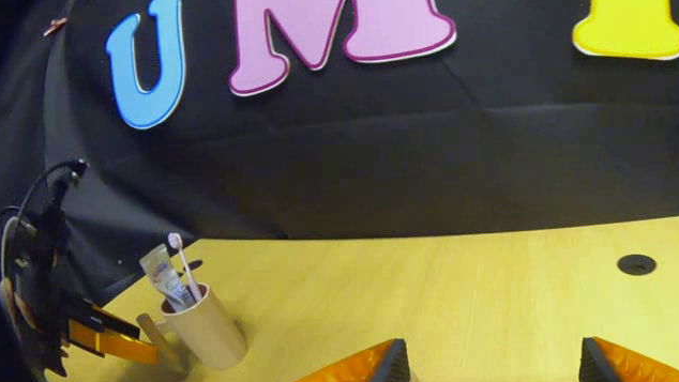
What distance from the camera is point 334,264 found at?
1.873 feet

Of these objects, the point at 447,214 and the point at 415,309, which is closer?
the point at 415,309

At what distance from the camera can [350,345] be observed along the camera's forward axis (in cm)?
35.6

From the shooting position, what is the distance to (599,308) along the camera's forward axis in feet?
0.86

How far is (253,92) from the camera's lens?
542 millimetres

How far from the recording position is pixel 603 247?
36.0 centimetres

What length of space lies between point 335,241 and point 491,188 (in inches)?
12.74

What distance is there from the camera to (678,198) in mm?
331

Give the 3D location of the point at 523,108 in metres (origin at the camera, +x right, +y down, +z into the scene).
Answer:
(0.232, -0.127, 0.392)

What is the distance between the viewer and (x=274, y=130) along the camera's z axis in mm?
571

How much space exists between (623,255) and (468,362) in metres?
0.27

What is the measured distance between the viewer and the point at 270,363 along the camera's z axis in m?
0.36

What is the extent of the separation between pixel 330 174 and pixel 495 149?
272 millimetres

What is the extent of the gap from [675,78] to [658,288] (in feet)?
1.04

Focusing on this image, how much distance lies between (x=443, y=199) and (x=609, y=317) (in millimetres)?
319

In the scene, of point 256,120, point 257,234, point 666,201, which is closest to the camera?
point 666,201

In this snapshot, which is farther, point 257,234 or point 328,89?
point 257,234

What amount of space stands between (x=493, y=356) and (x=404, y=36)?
1.440 feet

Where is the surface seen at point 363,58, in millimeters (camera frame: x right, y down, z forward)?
(20, -205, 447)

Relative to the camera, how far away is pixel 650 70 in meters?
0.28

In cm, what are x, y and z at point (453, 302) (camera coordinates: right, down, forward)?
(12.7, 15.1, 37.2)

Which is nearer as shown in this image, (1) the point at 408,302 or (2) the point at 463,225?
(1) the point at 408,302

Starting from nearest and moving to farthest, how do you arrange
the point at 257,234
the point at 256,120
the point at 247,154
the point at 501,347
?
the point at 501,347
the point at 256,120
the point at 247,154
the point at 257,234
